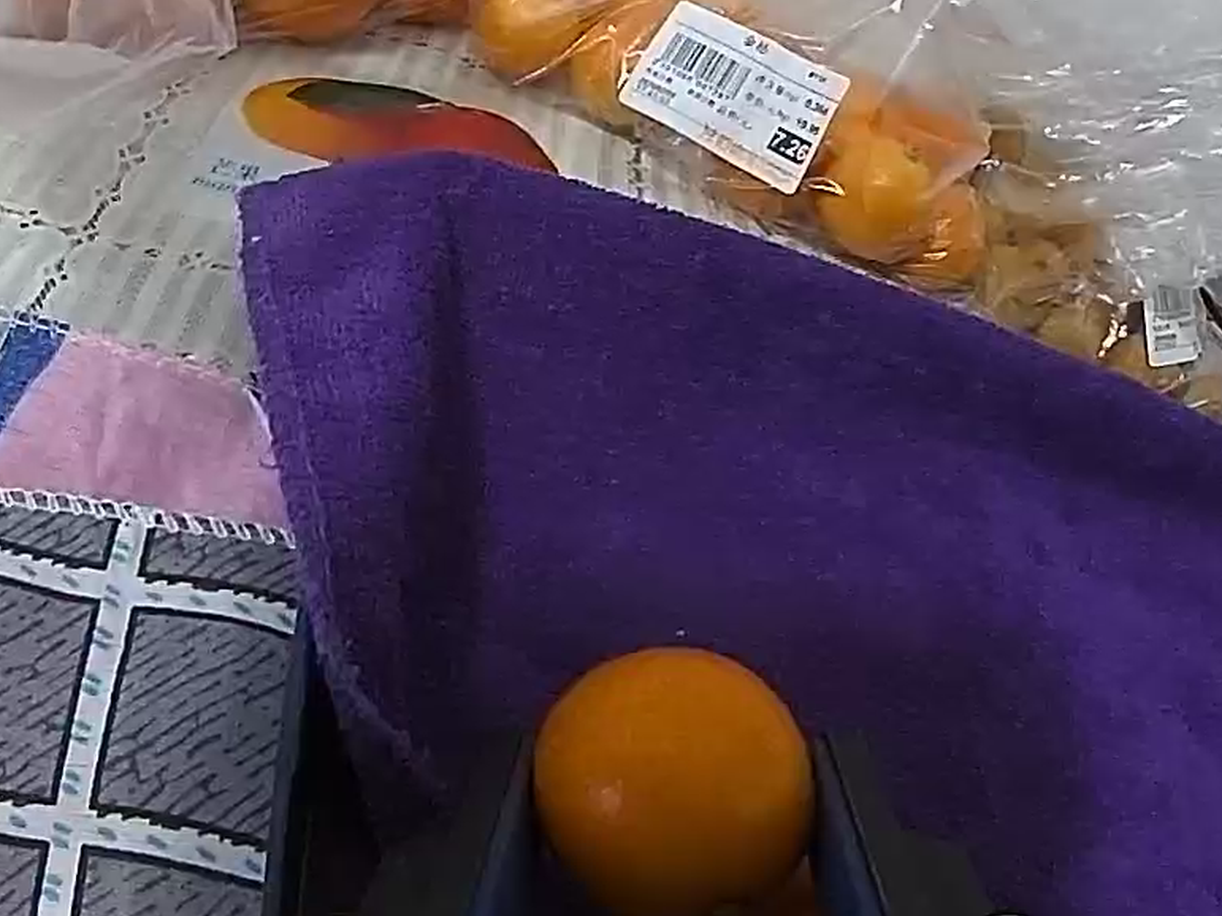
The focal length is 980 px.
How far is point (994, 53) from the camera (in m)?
0.26
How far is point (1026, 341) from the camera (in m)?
0.21
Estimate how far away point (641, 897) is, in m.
0.10
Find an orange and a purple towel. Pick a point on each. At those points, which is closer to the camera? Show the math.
Orange: at (666, 772), depth ≈ 10.3 cm
Purple towel: at (1132, 652), depth ≈ 21.8 cm
Comparison: 10.3 < 21.8
Closer to the camera: orange
